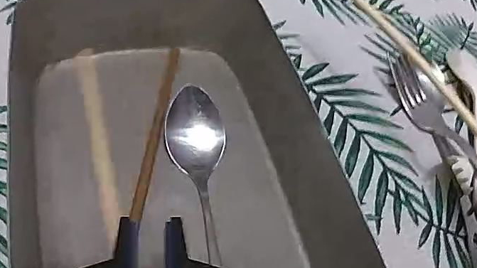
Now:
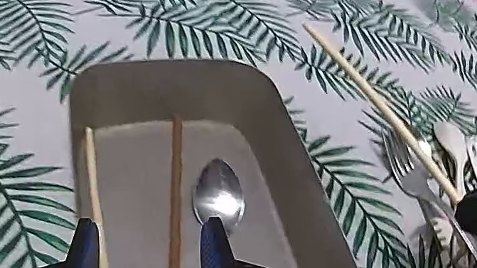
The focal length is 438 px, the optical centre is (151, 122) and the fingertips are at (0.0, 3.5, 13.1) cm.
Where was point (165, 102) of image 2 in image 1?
[131, 24]
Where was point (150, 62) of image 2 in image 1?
out of view
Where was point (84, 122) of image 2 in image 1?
[39, 49]
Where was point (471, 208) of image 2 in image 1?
out of view
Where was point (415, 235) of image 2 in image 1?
[430, 176]
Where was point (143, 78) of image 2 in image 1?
out of view
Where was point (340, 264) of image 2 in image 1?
[343, 214]
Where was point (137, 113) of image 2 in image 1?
[100, 37]
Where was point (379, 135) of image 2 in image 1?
[385, 62]
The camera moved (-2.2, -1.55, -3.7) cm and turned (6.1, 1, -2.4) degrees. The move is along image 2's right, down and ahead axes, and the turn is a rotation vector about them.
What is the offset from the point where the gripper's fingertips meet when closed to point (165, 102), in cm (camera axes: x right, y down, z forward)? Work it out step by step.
In image 1: (131, 24)
Lens distortion: small
Corrected for the turn = (131, 24) rotated by (-6.1, -1, 2.4) degrees = (127, 71)
Shift in x = 127 - 165 = -38 px
Pixels from centre = 127 - 151 = -24 px
Depth = (focal length * move right - pixels from centre * move ahead) / shift = (438 * (-2.2) - (-24) * (-3.7)) / (-38) = (-963.6 - 88.8) / (-38) = -1052.4 / (-38) = 27.7 cm
Right of the camera = (x - centre x) * depth / focal length = (165 - 151) * 27.7 / 438 = 0.9 cm
Down from the camera = (y - centre y) * depth / focal length = (102 - 122) * 27.7 / 438 = -1.3 cm
Offset = (right, down, depth) - fingertips = (0.9, -1.3, 27.7) - (0.0, 3.5, 13.1) = (0.9, -4.8, 14.6) cm
Between the fingers? no
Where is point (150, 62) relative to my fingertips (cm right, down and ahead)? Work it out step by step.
In image 1: out of view, so can't triangulate
Depth ≈ 26.3 cm
Right of the camera = (x - centre x) * depth / focal length = (150 - 151) * 26.3 / 438 = -0.1 cm
Down from the camera = (y - centre y) * depth / focal length = (62 - 122) * 26.3 / 438 = -3.6 cm
Offset = (right, down, depth) - fingertips = (-0.1, -3.6, 26.3) - (0.0, 3.5, 13.1) = (-0.1, -7.1, 13.2) cm
Between the fingers? no
